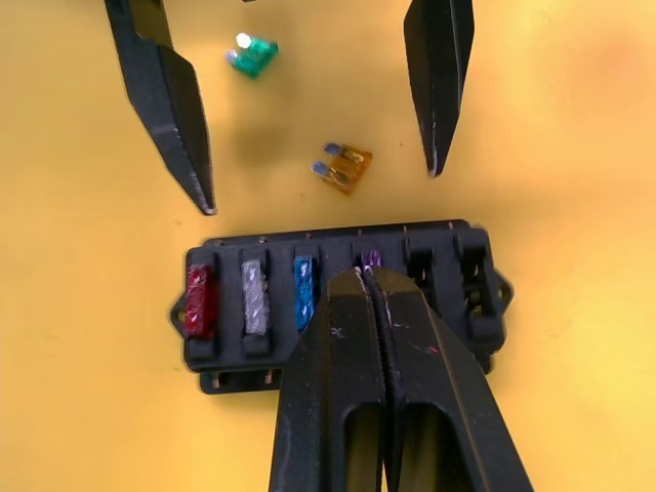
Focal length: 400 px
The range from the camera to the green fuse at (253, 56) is sixteen centimetres.
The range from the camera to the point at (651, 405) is twelve centimetres.
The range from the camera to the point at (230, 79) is sixteen centimetres.
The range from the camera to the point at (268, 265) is twelve centimetres.
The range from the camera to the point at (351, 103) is sixteen centimetres.
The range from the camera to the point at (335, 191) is fifteen centimetres.
